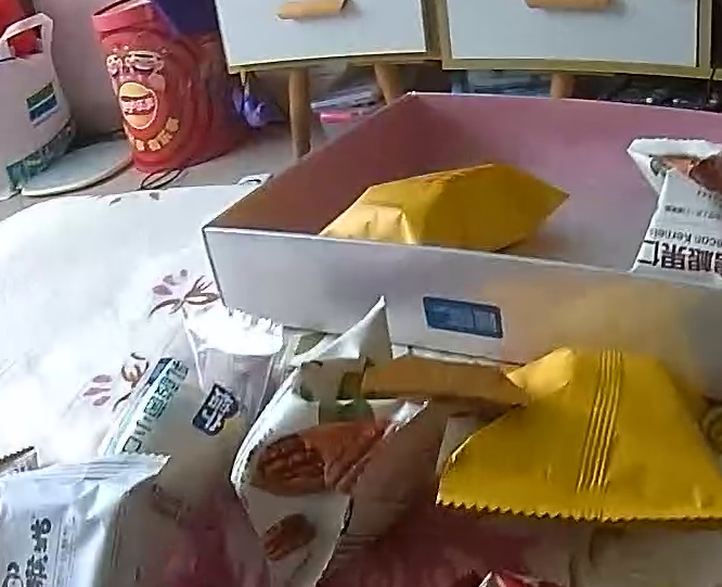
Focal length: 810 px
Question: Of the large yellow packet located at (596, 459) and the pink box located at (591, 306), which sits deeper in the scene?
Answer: The pink box.

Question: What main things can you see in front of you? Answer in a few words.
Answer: Snack packets, open box, red container, drawers

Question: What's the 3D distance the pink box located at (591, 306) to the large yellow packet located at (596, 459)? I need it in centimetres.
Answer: ~9.3 cm.

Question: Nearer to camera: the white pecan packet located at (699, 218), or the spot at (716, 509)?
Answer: The spot at (716, 509).

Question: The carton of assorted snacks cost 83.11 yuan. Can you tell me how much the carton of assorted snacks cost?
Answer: The carton of assorted snacks cost 83.11 yuan.

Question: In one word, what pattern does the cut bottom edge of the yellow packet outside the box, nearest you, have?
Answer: Zigzag

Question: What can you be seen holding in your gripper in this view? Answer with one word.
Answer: Nothing

